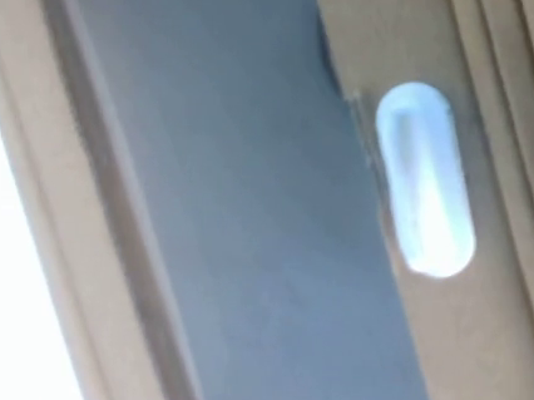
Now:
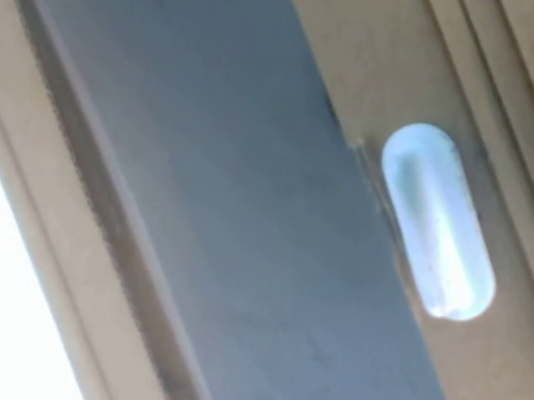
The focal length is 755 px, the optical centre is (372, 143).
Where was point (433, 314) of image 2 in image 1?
[411, 268]
